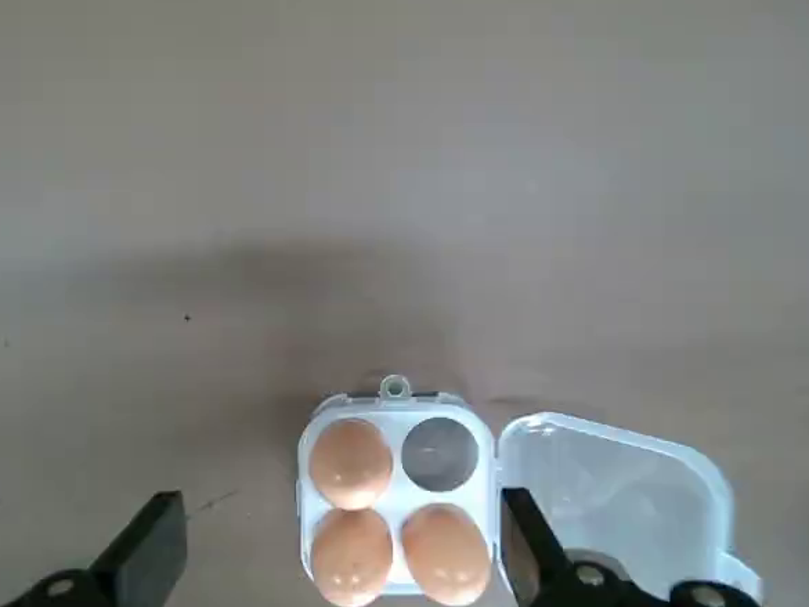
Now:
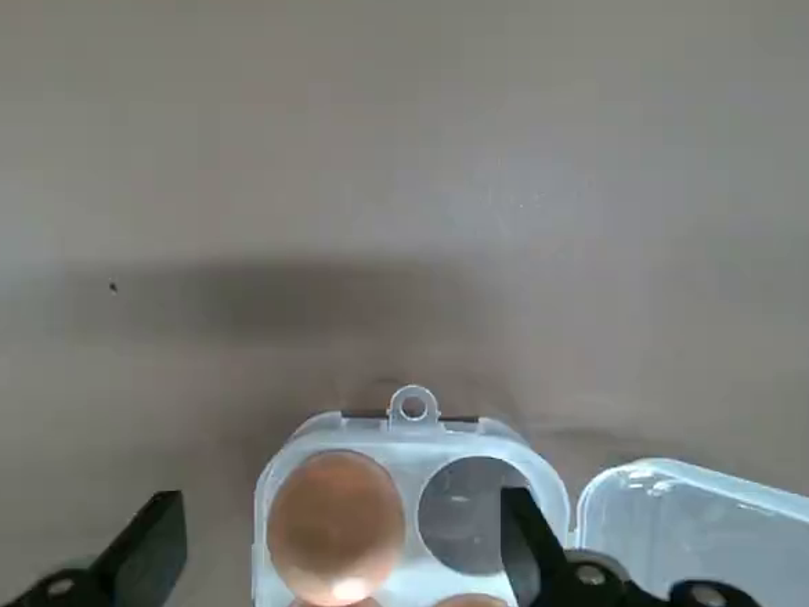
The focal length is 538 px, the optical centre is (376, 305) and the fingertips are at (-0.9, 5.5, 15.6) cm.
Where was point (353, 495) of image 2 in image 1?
[360, 446]
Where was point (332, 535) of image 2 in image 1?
[348, 471]
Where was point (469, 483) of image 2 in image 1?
[432, 434]
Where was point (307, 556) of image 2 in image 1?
[334, 484]
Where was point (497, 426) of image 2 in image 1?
[449, 397]
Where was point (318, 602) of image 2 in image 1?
[343, 508]
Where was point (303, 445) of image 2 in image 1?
[325, 417]
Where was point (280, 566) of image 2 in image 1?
[319, 488]
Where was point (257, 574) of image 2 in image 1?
[302, 497]
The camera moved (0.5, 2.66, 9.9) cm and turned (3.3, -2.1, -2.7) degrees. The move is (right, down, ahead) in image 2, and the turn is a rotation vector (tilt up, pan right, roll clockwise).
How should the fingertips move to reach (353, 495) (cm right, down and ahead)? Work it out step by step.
In image 1: (360, 446)
Lens distortion: small
With the camera's turn undone = (360, 446) rotated by (-3.3, 2.1, 2.7) degrees = (372, 479)
Parallax in x = 372 − 353 = 19 px
Pixels from centre = 372 − 376 = -4 px
Depth = (focal length × move right − pixels from centre × move ahead) / parallax = (538 × 0.5 − (-4) × 9.9) / 19 = (269 − (-39.6)) / 19 = 308.6 / 19 = 16.2 cm
Right of the camera = (x − centre x) × depth / focal length = (353 − 376) × 16.2 / 538 = -0.7 cm
Down from the camera = (y − centre y) × depth / focal length = (495 − 305) × 16.2 / 538 = 5.7 cm
Offset = (right, down, depth) − fingertips = (-0.7, 5.7, 16.2) − (-0.9, 5.5, 15.6) = (0.2, 0.2, 0.6) cm
Would closing now pinch that exact spot? maybe
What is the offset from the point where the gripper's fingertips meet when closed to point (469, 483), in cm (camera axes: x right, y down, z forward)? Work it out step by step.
In image 1: (432, 434)
Lens distortion: small
With the camera's turn undone = (432, 434) rotated by (-3.3, 2.1, 2.7) degrees = (446, 471)
Parallax in x = 446 − 469 = -23 px
Pixels from centre = 446 − 376 = 70 px
Depth = (focal length × move right − pixels from centre × move ahead) / parallax = (538 × 0.5 − 70 × 9.9) / (-23) = (269 − 693) / (-23) = -424 / (-23) = 18.4 cm
Right of the camera = (x − centre x) × depth / focal length = (469 − 376) × 18.4 / 538 = 3.2 cm
Down from the camera = (y − centre y) × depth / focal length = (483 − 305) × 18.4 / 538 = 6.1 cm
Offset = (right, down, depth) − fingertips = (3.2, 6.1, 18.4) − (-0.9, 5.5, 15.6) = (4.1, 0.6, 2.8) cm
Would closing now pinch that exact spot? no
